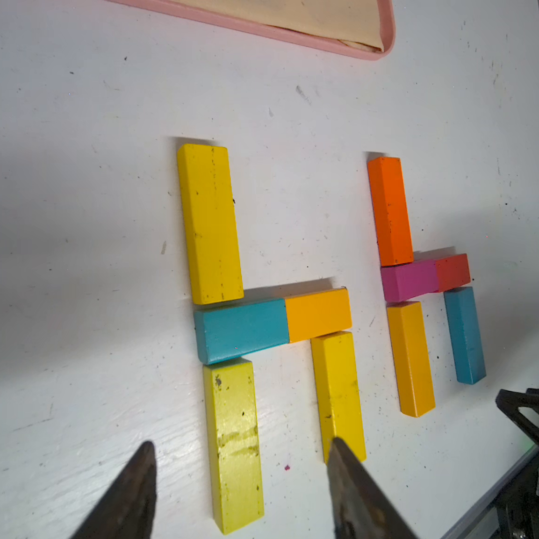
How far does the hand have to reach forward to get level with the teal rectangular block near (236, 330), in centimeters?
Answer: Approx. 9.5cm.
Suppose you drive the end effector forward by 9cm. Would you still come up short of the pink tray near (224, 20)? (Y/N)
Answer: Y.
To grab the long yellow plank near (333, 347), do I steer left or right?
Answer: Right.
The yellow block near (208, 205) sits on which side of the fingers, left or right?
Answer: Left.
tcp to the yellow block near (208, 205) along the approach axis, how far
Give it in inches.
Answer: Approx. 4.9in.
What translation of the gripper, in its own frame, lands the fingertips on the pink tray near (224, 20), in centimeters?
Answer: Left by 1.0cm, up by 13.6cm and forward by 19.9cm.
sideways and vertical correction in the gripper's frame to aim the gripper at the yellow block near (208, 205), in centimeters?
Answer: Left by 1.8cm and up by 3.7cm.
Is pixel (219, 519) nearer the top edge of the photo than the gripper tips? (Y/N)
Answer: N.
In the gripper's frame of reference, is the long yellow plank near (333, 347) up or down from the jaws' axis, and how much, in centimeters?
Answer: Down by 6.0cm.
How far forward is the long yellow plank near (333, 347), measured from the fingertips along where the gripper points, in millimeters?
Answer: Approx. 120mm.
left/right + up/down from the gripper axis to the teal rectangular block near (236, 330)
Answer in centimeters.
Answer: Left by 0.1cm and down by 2.7cm.
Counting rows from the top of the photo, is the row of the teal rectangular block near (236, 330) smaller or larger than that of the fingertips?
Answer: Smaller.
